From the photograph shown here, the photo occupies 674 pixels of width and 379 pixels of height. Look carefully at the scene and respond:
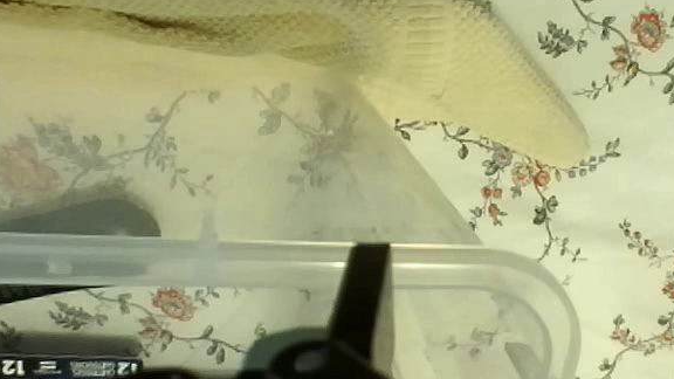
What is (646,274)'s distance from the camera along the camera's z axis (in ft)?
1.899

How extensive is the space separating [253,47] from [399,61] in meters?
0.074

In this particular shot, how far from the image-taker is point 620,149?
538 millimetres

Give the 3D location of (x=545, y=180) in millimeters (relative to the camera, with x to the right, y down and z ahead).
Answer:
(133, -5, 535)

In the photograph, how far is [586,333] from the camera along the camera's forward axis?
58.7 cm

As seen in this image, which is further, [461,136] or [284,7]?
[461,136]

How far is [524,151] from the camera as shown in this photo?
511mm

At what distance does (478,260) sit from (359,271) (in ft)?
0.324

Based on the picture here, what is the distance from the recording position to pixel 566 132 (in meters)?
0.505

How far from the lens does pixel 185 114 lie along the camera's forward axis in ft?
1.616

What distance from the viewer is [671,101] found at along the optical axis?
53.1 cm

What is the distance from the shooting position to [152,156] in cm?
50.0

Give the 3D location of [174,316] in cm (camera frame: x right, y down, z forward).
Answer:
(-9.6, 7.7, 54.5)

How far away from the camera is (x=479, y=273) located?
0.773 feet

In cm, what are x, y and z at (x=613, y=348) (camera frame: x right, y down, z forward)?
(19.9, 11.5, 59.8)

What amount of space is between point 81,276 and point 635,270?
1.467ft

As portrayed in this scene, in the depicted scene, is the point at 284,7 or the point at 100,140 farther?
the point at 100,140

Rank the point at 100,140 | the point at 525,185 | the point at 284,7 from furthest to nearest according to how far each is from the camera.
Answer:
the point at 525,185 > the point at 100,140 > the point at 284,7

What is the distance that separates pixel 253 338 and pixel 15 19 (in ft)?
0.770

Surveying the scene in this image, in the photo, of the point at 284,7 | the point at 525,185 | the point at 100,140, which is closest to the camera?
the point at 284,7

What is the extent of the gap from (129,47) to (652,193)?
0.340 meters

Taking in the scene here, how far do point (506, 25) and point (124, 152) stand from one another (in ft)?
0.742

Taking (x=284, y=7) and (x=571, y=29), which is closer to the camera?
(x=284, y=7)
